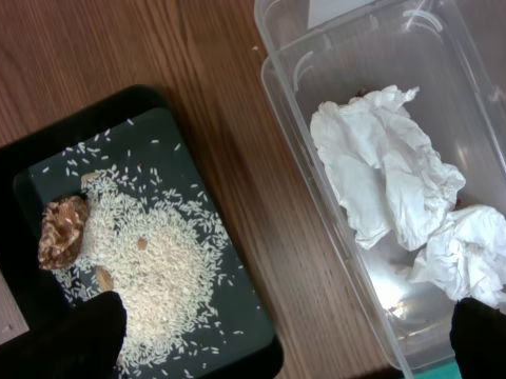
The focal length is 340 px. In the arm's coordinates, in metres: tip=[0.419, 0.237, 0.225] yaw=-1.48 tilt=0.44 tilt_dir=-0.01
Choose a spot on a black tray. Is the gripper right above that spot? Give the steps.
Black tray: pixel (8, 190)
Spot straight below the gripper: (278, 221)
Gap right in the image ≈ -0.249 m
Gap up in the image ≈ 0.028 m
Image right, in the arm's axes = (cos(yaw), sin(yaw)) = (cos(-1.48), sin(-1.48)) = (0.091, -0.996)
Image up, in the arm's axes = (-sin(yaw), cos(yaw)) = (0.996, 0.091)
Move = gap right × image right + gap up × image up = -0.249 × (0.091, -0.996) + 0.028 × (0.996, 0.091) = (0.005, 0.251) m
Target = tip + move = (0.419, 0.237) + (0.005, 0.251) = (0.424, 0.488) m
Distance to move = √(0.005² + 0.251²) = 0.251 m
Lined up (within 0.02 m)? 0.251 ≥ 0.02, so no
